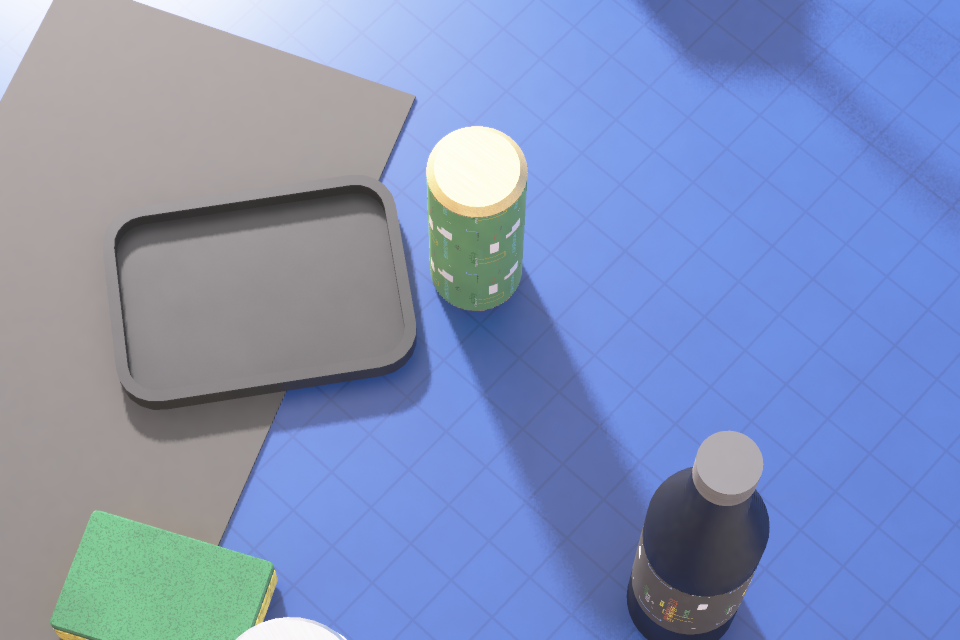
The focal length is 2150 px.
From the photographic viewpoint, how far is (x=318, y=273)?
1236 millimetres

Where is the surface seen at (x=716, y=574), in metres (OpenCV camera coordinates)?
(0.113, 0.122, 1.024)

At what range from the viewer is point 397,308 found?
122.7cm

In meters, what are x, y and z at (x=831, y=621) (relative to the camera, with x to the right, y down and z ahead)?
(0.191, 0.164, 1.165)

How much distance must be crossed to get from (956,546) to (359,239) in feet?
1.244

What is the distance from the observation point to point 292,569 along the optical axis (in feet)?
3.852

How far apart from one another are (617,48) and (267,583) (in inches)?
15.58

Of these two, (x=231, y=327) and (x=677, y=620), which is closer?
(x=677, y=620)

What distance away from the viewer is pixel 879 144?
1.276 m

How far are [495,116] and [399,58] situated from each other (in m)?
0.070

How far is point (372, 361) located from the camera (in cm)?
120.3

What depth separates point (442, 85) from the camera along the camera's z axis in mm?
1289

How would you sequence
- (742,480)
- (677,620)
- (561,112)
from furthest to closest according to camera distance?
(561,112)
(677,620)
(742,480)

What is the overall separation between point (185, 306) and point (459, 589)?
0.748ft

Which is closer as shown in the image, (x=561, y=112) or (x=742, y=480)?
(x=742, y=480)

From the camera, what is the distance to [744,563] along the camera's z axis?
40.38 inches

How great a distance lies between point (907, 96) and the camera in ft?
4.226
